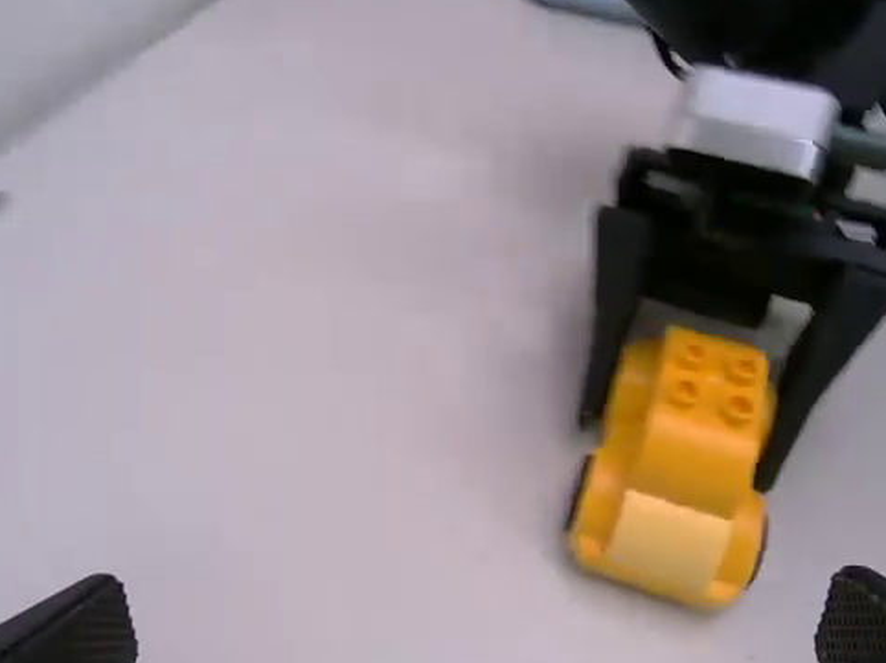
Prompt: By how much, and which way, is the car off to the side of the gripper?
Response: 2.6 inches to the right.

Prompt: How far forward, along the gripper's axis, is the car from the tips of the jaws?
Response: 4.6 inches.

